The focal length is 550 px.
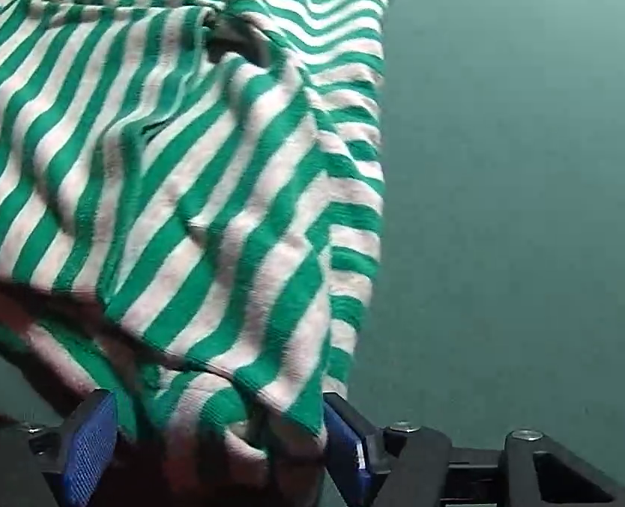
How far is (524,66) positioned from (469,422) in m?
0.206

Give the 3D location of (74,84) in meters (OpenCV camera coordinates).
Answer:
(-0.109, -0.080, 0.234)

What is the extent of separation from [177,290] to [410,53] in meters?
0.190

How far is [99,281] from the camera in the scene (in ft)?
0.549

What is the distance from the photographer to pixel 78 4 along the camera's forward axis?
0.831 ft

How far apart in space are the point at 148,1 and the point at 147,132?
0.111 meters

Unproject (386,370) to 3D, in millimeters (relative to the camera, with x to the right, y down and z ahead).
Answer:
(25, 39, 182)

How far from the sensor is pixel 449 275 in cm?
20.4

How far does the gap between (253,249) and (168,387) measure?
0.048 meters

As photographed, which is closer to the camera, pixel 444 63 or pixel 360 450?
pixel 360 450

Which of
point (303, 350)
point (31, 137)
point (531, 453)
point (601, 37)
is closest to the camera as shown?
point (531, 453)

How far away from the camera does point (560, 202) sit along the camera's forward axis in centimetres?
22.9

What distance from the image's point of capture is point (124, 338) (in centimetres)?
16.3

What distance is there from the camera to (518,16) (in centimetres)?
31.6

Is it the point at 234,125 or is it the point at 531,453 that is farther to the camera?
the point at 234,125

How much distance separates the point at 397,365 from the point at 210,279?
0.068 metres

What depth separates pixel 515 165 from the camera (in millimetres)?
239

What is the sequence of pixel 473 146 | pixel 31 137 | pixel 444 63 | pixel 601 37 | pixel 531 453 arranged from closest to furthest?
pixel 531 453
pixel 31 137
pixel 473 146
pixel 444 63
pixel 601 37

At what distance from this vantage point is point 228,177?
0.625 feet

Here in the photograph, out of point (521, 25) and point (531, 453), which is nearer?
point (531, 453)

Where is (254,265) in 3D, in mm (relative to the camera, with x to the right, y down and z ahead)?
(-17, 3, 163)

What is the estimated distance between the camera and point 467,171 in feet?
0.768

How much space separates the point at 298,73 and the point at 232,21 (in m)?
0.048
